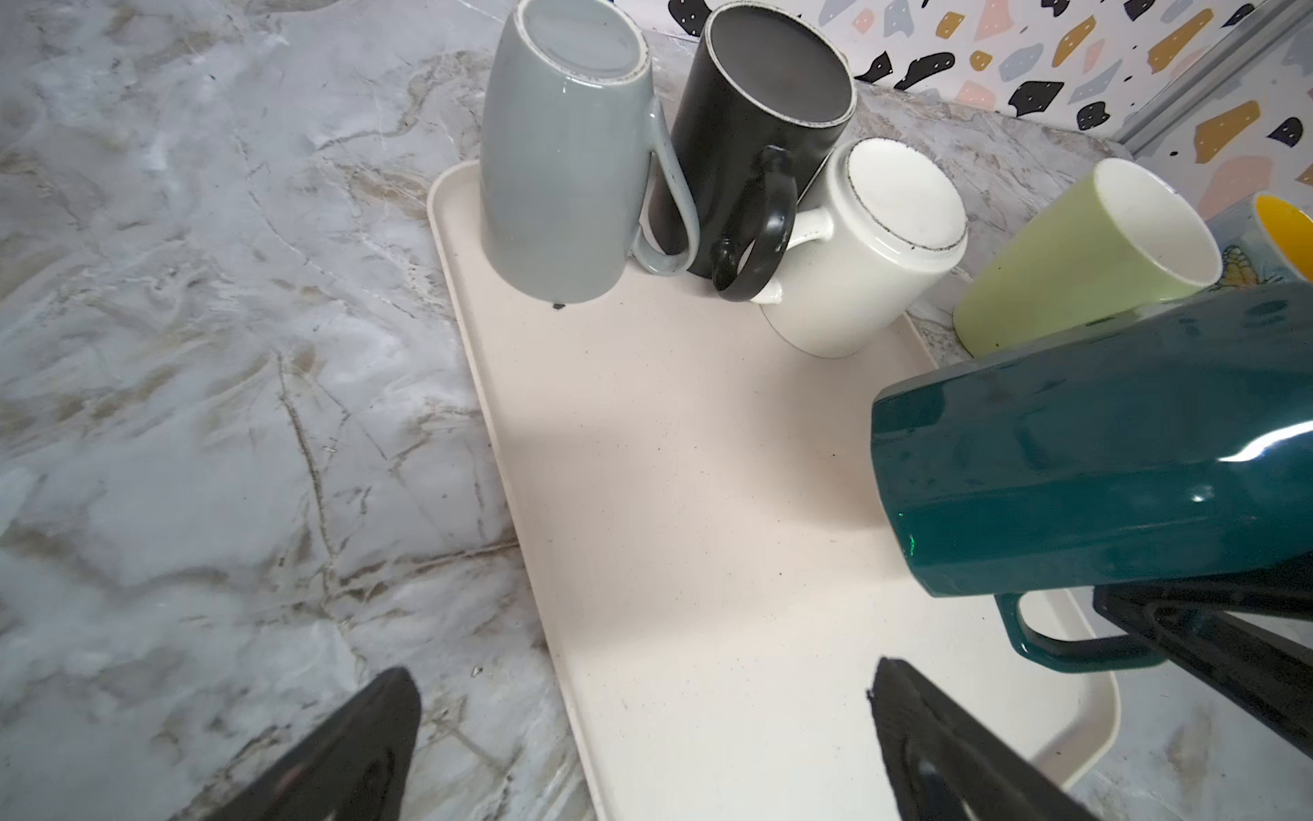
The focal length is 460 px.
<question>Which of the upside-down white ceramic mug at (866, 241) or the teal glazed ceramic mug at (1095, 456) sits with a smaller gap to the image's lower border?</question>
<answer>the teal glazed ceramic mug</answer>
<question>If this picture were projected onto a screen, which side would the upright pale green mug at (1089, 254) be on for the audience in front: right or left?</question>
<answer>right</answer>
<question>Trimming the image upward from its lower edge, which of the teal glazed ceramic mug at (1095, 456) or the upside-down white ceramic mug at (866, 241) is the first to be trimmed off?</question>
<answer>the teal glazed ceramic mug</answer>
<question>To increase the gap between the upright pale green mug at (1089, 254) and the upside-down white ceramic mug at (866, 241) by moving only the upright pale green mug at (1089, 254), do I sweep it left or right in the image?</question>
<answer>right</answer>
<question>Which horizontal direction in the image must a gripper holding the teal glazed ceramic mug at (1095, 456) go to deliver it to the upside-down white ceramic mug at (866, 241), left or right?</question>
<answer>left</answer>
